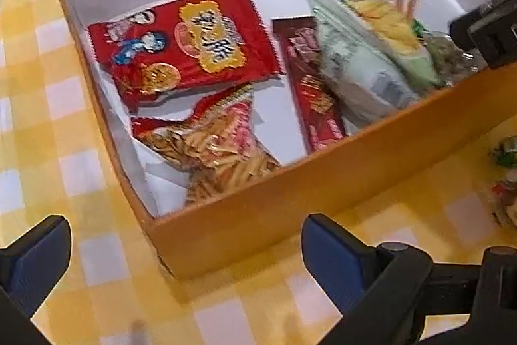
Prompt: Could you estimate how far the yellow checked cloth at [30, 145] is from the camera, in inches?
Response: Close to 13.4 in.

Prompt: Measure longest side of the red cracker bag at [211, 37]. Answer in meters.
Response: It's 0.115 m long.

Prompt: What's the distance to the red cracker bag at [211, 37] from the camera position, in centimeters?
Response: Somewhere near 34.0 cm.

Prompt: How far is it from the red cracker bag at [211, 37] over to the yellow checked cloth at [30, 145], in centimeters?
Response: They're about 14.8 cm apart.

